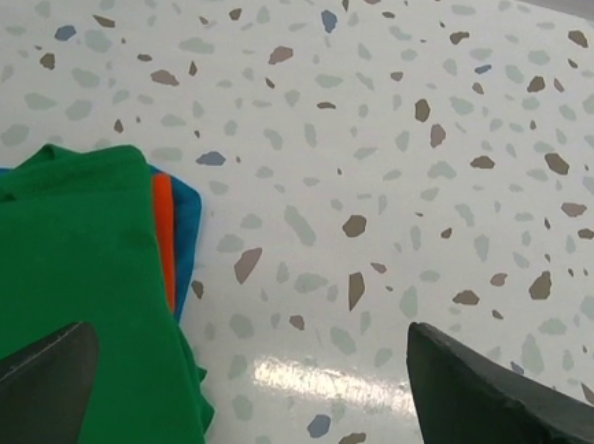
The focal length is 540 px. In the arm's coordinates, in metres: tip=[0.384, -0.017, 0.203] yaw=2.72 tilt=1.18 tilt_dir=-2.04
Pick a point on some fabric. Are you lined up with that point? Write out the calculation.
Fabric: pixel (45, 248)
Going straight down, the gripper lands at: (227, 387)
Gap right in the picture: about -0.094 m
Gap up in the picture: about 0.061 m
Picture right, in the arm's axes = (cos(yaw), sin(yaw)) = (cos(2.72), sin(2.72)) = (-0.912, 0.409)
Picture up, in the arm's axes = (-sin(yaw), cos(yaw)) = (-0.409, -0.912)
Move = gap right * picture right + gap up * picture up = -0.094 * (-0.912, 0.409) + 0.061 * (-0.409, -0.912) = (0.061, -0.094) m
Target = tip + move = (0.384, -0.017) + (0.061, -0.094) = (0.445, -0.111) m
Distance to move = sqrt(0.061^2 + (-0.094)^2) = 0.112 m
Lined up (within 0.02 m)? 0.112 >= 0.02, so no
